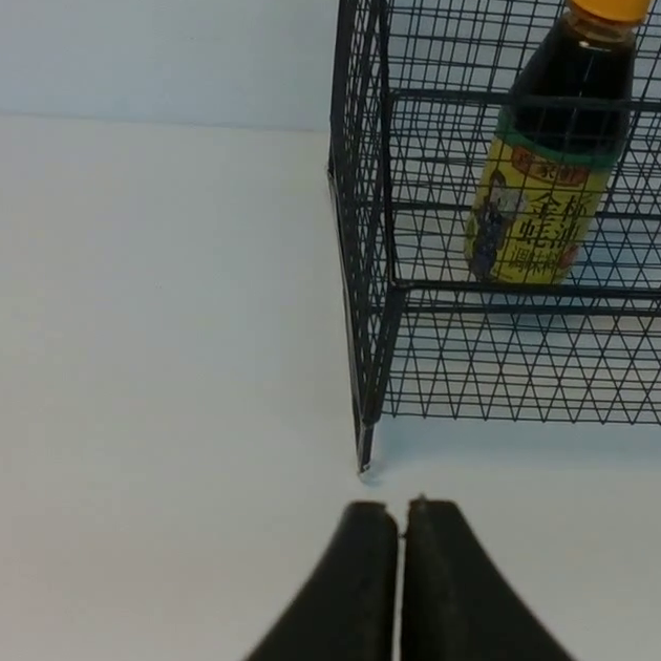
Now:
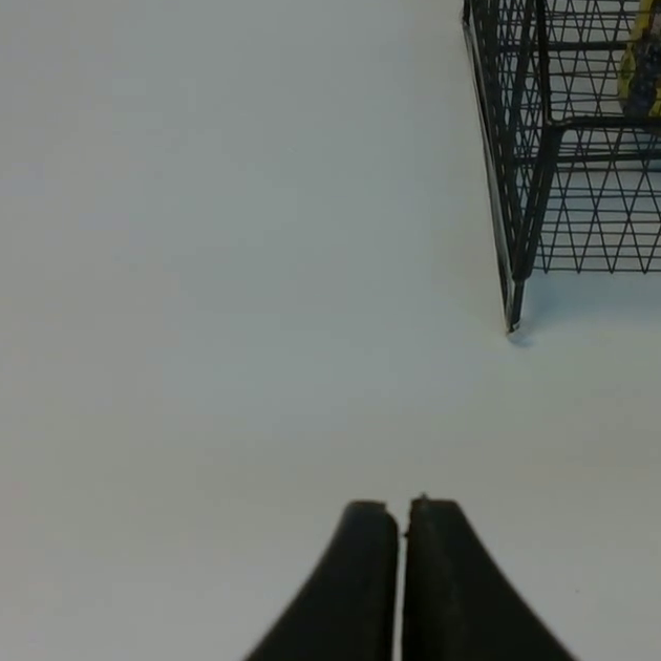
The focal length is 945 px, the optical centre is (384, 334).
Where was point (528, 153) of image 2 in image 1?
[379, 303]
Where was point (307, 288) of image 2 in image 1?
[161, 425]
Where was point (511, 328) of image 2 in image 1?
[362, 468]
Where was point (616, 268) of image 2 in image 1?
[459, 414]
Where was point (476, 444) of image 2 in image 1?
hidden
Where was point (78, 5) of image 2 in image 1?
out of view
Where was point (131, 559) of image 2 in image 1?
out of view
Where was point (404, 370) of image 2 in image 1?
[253, 510]
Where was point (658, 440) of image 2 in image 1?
hidden
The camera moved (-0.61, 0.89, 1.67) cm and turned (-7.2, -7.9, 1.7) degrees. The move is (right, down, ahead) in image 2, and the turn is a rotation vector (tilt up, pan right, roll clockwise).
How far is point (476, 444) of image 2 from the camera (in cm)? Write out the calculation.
In image 1: hidden, so can't triangulate
Depth by eye ≈ 36.4 cm
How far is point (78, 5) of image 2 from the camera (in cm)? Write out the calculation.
In image 1: out of view, so can't triangulate
Depth by eye ≈ 53.4 cm
